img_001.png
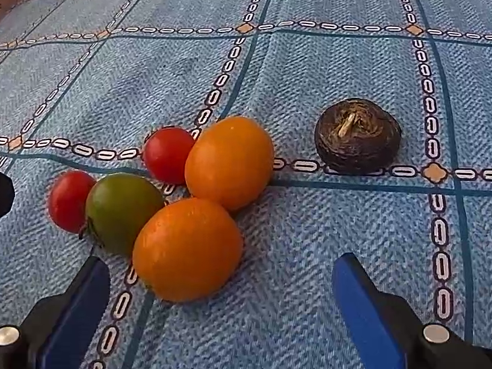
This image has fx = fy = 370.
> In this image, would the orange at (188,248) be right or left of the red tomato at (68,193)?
right
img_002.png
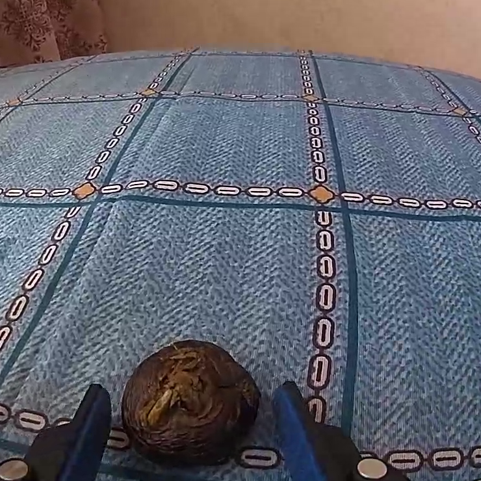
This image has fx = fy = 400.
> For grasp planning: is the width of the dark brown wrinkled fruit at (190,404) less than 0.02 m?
no
